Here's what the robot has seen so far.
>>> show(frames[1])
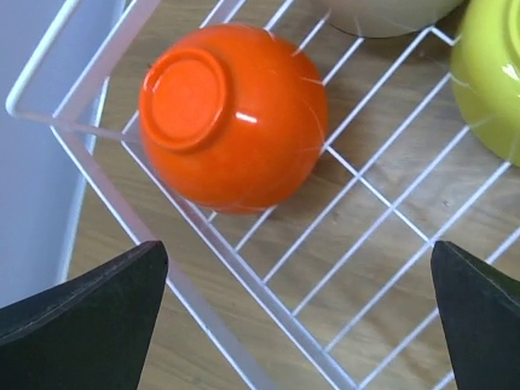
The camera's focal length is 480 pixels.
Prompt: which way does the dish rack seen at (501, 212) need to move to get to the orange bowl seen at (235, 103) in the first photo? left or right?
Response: Left.

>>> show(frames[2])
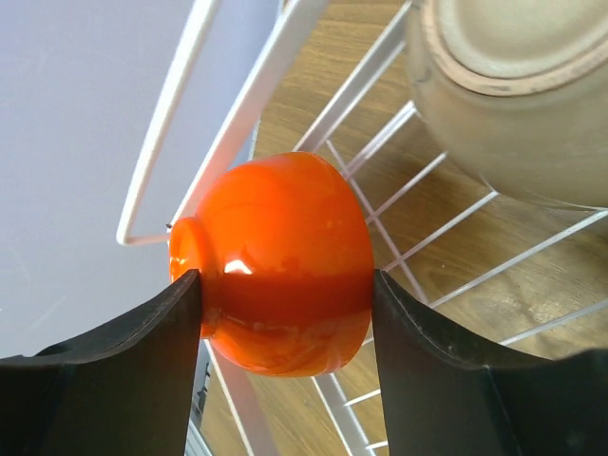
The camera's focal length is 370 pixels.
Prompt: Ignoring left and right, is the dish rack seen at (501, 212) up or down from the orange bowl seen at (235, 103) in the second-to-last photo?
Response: Down.

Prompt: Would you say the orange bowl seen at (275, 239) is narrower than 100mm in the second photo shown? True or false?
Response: True.

